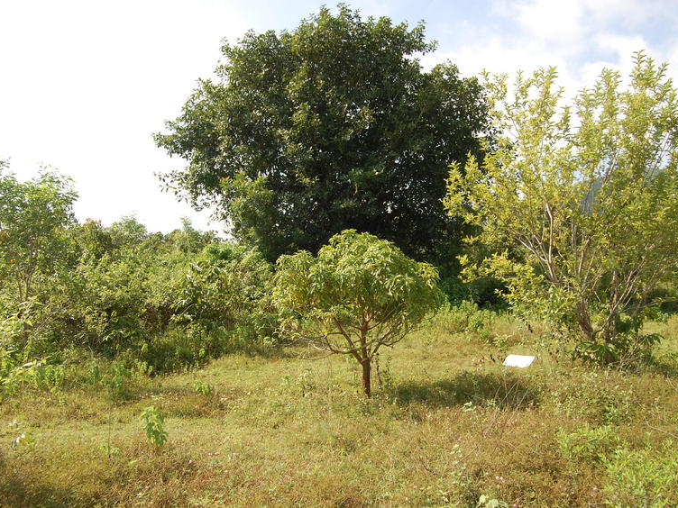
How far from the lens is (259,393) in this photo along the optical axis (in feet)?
22.8

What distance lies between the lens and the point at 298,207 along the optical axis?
14.2 m

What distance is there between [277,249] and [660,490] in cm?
1219

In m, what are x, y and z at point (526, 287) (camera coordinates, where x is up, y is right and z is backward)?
(-0.53, 2.94, -7.31)

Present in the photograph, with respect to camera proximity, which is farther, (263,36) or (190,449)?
(263,36)

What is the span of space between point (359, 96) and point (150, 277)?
777 centimetres

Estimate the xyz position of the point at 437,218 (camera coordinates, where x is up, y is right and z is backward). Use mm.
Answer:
(1162, 3217, -15208)

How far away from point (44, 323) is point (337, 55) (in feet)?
34.8

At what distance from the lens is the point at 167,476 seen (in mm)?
4249

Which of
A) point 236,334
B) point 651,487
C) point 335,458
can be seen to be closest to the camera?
point 651,487

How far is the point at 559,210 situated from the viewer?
7090 mm

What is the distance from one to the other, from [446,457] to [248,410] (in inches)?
113

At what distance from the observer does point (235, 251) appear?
15.4m

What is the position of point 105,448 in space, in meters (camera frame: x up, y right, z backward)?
(-1.80, -2.16, -4.39)

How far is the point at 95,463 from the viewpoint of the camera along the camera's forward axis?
4.28 meters

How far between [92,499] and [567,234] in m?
7.09

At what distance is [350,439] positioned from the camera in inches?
198

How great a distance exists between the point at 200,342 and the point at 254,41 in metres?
9.78

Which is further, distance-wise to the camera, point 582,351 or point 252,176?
point 252,176

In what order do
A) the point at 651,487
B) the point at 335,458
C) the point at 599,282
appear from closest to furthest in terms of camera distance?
the point at 651,487 → the point at 335,458 → the point at 599,282

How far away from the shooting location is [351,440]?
5018 mm

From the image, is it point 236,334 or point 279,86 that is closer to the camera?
point 236,334

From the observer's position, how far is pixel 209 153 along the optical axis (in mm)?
15405
